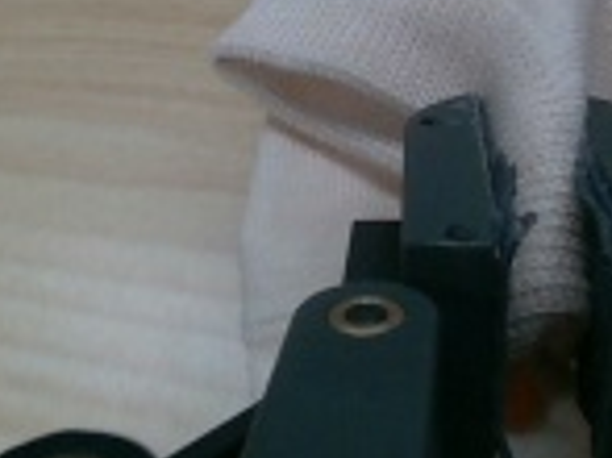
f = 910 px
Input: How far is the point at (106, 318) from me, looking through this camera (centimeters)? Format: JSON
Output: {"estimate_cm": 15.7}
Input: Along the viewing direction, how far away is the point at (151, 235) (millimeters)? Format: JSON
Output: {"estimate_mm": 162}
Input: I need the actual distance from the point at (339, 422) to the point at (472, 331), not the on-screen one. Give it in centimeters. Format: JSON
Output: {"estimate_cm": 1.8}
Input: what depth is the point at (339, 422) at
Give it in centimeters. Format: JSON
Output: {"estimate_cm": 6.0}
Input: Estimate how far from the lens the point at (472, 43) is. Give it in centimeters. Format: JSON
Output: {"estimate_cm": 9.0}
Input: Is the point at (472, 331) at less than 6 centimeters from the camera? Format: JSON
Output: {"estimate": false}
